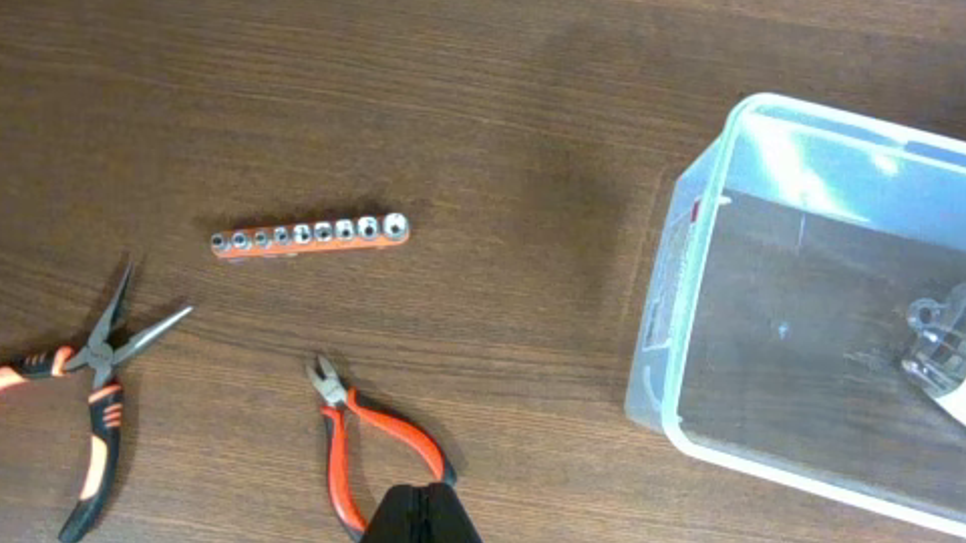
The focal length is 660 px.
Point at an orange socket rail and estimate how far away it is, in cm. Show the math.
Location: (347, 234)
Endpoints: (212, 247), (410, 228)
Size in pixels = √((410 − 212)² + (247 − 228)²) = 199 px
Physical size ≈ 12.1 cm
Depth = focal length × physical size ÷ size in pixels = 660 × 12.1 ÷ 199 = 40.1 cm
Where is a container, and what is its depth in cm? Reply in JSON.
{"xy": [842, 216], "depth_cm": 41.8}
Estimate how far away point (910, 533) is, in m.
0.389
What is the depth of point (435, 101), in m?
0.428
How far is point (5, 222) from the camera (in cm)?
41.2
